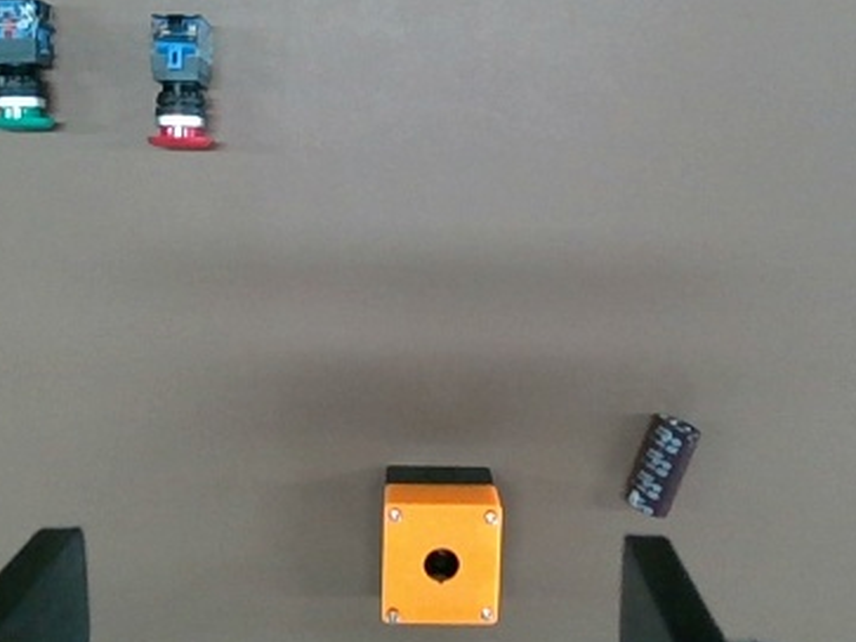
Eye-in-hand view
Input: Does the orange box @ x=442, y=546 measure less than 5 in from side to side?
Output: Yep.
